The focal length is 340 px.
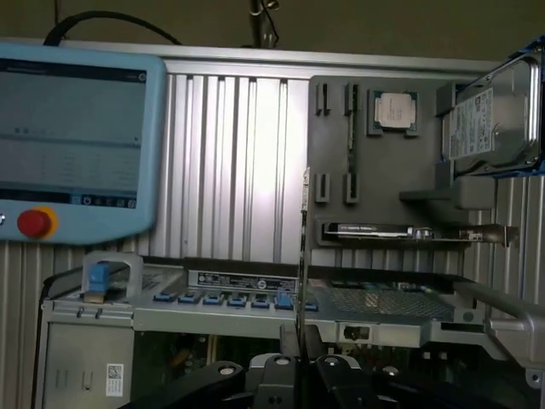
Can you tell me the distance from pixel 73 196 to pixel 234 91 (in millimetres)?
232

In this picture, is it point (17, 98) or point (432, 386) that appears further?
point (17, 98)

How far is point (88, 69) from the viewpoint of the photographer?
39.2 cm

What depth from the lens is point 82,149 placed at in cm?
39.1

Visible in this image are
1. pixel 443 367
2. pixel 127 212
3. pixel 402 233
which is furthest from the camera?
pixel 443 367

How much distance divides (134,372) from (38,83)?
0.348 metres

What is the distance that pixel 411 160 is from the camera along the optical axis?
42.3 cm

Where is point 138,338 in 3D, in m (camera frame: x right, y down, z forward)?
(-0.108, 0.105, 0.268)

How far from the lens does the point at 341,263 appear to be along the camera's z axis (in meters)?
0.430

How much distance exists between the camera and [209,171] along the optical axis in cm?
42.7

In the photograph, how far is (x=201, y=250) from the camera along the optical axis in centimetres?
42.7

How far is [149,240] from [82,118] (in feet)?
0.545

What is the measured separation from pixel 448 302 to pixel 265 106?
31.1 cm

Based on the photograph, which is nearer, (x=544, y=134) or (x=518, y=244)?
(x=544, y=134)

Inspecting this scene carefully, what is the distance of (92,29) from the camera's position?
1.274 meters

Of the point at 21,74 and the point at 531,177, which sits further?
the point at 531,177

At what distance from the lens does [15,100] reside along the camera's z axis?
0.391 metres

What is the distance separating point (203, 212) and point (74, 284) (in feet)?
0.572

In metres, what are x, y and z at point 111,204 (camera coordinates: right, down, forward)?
(-0.188, -0.005, 0.390)

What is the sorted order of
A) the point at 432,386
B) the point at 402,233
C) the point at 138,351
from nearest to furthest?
the point at 432,386 → the point at 138,351 → the point at 402,233

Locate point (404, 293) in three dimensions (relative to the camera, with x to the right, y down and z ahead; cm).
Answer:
(14.7, 9.4, 37.0)

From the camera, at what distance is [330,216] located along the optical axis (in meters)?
0.421

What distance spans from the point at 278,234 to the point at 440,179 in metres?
0.210
